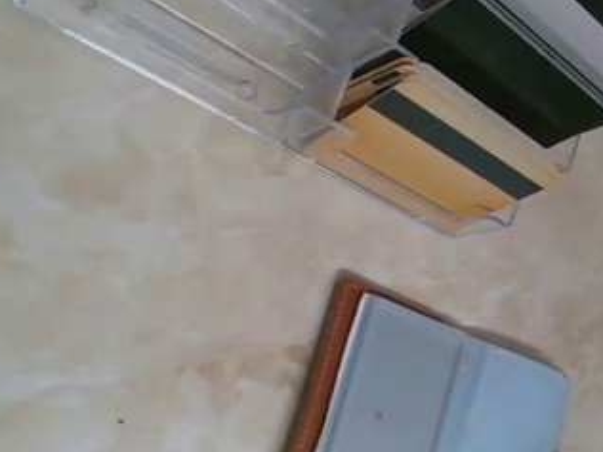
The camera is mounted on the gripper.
Input: How far is the stored cards at pixel (489, 81) from me, looking through this camera?
Output: 25.7 cm
Input: Give your best guess for how wide the stored cards at pixel (489, 81) is.
Output: 3.1 cm
